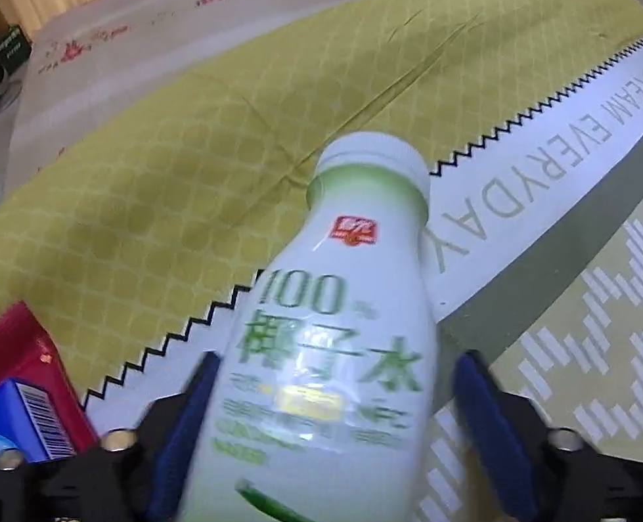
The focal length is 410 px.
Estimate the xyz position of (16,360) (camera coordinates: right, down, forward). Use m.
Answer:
(-0.116, 0.037, 0.118)

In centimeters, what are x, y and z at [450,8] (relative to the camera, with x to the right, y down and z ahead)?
(7.7, -15.4, 20.3)

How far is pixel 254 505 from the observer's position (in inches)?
2.76

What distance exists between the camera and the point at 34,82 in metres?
1.209

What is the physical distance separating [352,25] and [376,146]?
0.351 ft

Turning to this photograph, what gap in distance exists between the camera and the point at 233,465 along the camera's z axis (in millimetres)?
77

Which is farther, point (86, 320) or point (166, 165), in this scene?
point (166, 165)

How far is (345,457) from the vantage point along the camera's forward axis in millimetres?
75

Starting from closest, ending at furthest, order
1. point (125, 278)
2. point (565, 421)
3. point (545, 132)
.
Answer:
point (565, 421), point (125, 278), point (545, 132)

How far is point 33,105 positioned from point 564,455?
1.637m

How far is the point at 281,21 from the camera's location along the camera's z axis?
1171 mm

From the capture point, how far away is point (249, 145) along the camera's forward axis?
163 mm

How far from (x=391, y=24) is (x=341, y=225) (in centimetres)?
14.5

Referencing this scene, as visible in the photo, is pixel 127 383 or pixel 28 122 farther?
pixel 28 122

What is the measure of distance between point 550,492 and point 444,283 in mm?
92

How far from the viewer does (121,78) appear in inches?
43.25

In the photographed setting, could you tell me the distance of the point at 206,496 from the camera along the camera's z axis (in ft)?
0.243

